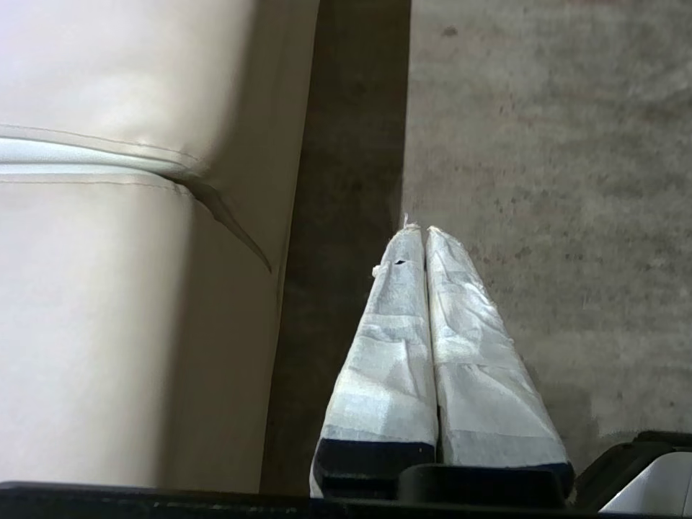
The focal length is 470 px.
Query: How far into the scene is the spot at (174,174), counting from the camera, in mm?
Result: Approximately 295 mm.
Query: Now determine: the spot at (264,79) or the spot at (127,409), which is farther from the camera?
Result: The spot at (264,79).
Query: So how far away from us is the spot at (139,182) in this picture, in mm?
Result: Approximately 279 mm.
